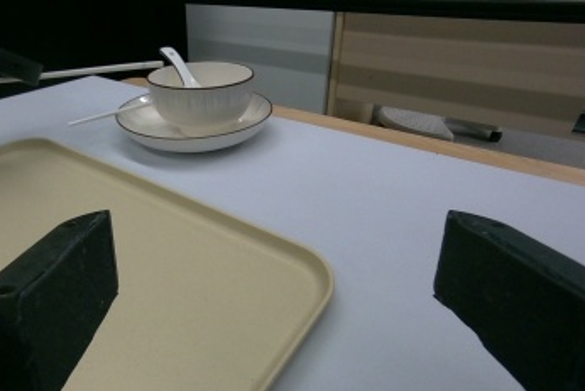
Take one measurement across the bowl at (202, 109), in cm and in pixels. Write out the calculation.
Physical size ≈ 10.3 cm
Edge pixels: (153, 102), (252, 92)
Size in pixels = sqrt((252 - 153)^2 + (102 - 92)^2) = 100 px
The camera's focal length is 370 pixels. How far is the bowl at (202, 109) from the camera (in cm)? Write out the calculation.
Distance = focal length * physical size / size in pixels = 370 * 10.3 / 100 = 38.1 cm
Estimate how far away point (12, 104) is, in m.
0.556
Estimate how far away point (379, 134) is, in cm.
48.3
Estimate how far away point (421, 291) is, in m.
0.225
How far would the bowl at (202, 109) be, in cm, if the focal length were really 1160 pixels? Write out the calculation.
Distance = focal length * physical size / size in pixels = 1160 * 10.3 / 100 = 119.5 cm
